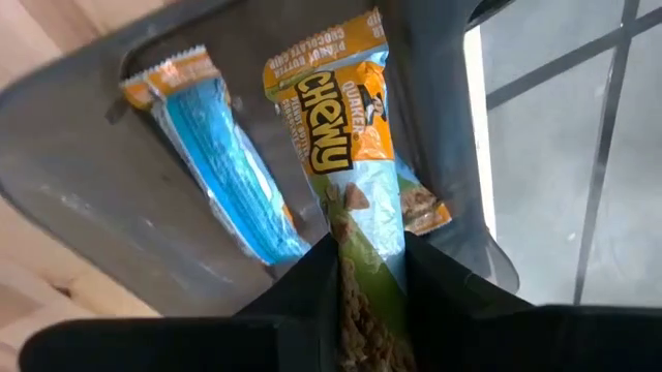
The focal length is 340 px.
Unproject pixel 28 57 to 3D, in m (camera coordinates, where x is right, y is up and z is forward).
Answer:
(-0.117, 0.050, 0.126)

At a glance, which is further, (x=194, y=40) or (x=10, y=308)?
(x=10, y=308)

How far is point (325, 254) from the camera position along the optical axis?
8.4cm

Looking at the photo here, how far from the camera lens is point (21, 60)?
12.6 cm

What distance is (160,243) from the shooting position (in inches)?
7.37

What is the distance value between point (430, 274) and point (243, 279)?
17.5 centimetres

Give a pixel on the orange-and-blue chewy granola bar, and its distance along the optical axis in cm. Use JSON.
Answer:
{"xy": [345, 155], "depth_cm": 8.8}

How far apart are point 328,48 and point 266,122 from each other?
7.9 centimetres

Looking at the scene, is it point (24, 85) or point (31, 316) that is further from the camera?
point (31, 316)

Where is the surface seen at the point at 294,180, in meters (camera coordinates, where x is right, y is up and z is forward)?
(-0.024, 0.004, 0.191)

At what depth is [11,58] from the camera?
0.409 feet

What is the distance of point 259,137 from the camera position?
0.562 feet

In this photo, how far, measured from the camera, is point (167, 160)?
0.538 ft

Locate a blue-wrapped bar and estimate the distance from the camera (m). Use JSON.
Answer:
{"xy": [228, 169], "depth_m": 0.146}

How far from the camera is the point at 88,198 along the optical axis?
161 millimetres

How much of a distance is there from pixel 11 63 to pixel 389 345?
166mm

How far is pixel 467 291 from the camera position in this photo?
0.064 meters

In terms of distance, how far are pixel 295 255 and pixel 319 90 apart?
11.7 centimetres

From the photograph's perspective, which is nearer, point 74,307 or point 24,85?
point 24,85
